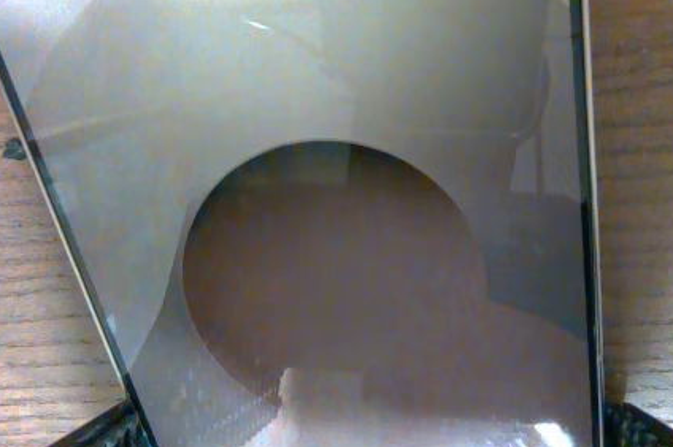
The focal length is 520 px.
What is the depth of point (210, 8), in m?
0.071
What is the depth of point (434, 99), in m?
0.075
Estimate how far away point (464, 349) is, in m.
0.089
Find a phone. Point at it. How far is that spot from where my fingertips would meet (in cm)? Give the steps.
Where the fingertips would meet: at (387, 430), depth ≈ 9.5 cm
Phone: at (305, 129), depth ≈ 7.7 cm
Forward = object depth − fingertip depth = 7.7 − 9.5 = -1.8 cm
Right of the fingertips ≈ -1.2 cm
Down from the fingertips ≈ -5.1 cm
Distance = √(forward² + right² + down²) = √((-1.8)² + (-1.2)² + (-5.1)²) = 5.5 cm
